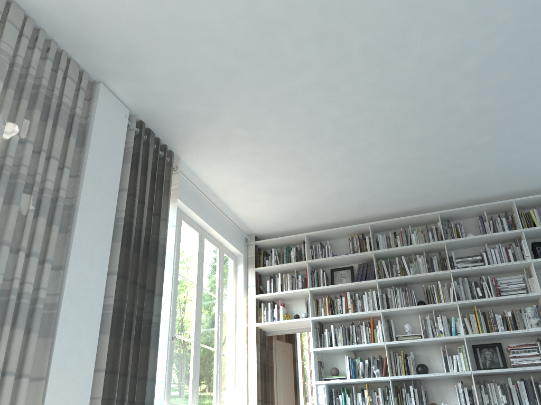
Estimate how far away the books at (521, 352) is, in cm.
496.5
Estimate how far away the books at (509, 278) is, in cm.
530.6
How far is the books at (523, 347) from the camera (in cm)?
497.7
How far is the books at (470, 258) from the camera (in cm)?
555.2
